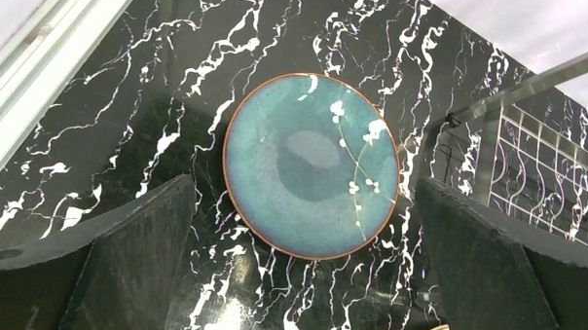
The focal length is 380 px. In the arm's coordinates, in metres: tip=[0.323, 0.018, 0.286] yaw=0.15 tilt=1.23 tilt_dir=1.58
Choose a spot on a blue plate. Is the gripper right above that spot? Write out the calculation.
Blue plate: at (310, 160)
Spot straight below the gripper: (209, 237)
Gap right in the picture ≈ 0.106 m
Gap up in the picture ≈ 0.093 m
Picture right, in the arm's axes = (cos(yaw), sin(yaw)) = (cos(0.15), sin(0.15)) = (0.989, 0.149)
Picture up, in the arm's axes = (-sin(yaw), cos(yaw)) = (-0.149, 0.989)
Move = gap right · picture right + gap up · picture up = 0.106 · (0.989, 0.149) + 0.093 · (-0.149, 0.989) = (0.091, 0.108) m
New position = tip + move = (0.323, 0.018) + (0.091, 0.108) = (0.414, 0.126) m
Distance to move = √(0.091² + 0.108²) = 0.141 m
Lined up (within 0.02 m)? 0.141 ≥ 0.02, so no
